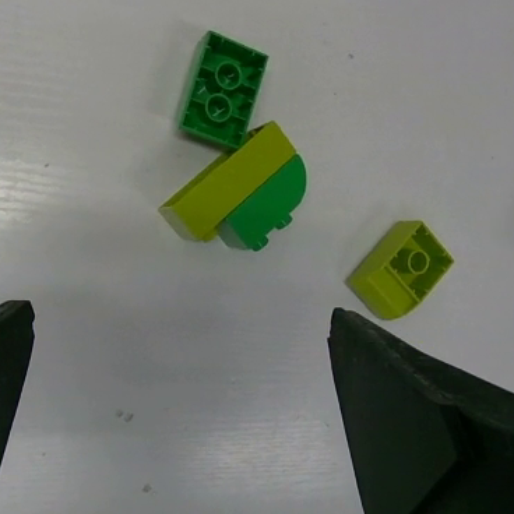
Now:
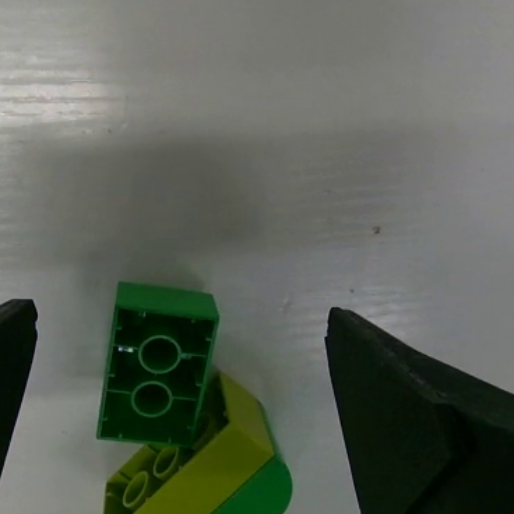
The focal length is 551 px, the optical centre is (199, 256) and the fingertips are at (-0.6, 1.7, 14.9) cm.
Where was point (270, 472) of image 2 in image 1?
[292, 167]
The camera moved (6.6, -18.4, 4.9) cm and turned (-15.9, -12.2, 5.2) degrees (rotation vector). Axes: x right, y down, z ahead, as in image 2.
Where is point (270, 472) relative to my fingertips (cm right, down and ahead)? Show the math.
Match in image 1: (292, 167)
Lens distortion: small
Corrected for the turn = (292, 167) rotated by (15.9, 12.2, -5.2) degrees = (418, -30)
Shift in y = -30 − 472 = -502 px
Pixels from centre = -30 − 256 = -286 px
Depth = (focal length × move down − pixels from centre × move ahead) / shift = (551 × (-18.4) − (-286) × 4.9) / (-502) = (-10138.4 − (-1401.4)) / (-502) = -8737 / (-502) = 17.4 cm
Right of the camera = (x − centre x) × depth / focal length = (270 − 199) × 17.4 / 551 = 2.2 cm
Down from the camera = (y − centre y) × depth / focal length = (472 − 256) × 17.4 / 551 = 6.8 cm
Offset = (right, down, depth) − fingertips = (2.2, 6.8, 17.4) − (-0.6, 1.7, 14.9) = (2.8, 5.1, 2.5) cm
Would closing now pinch that exact spot? no
